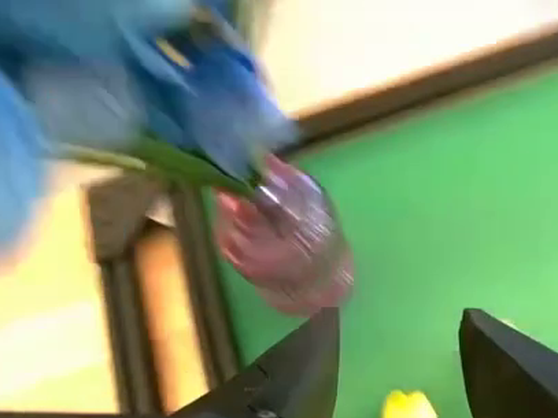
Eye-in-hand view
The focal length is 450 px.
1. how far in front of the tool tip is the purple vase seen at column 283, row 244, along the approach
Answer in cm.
8.5cm.
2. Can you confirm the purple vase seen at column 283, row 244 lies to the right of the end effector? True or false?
False.
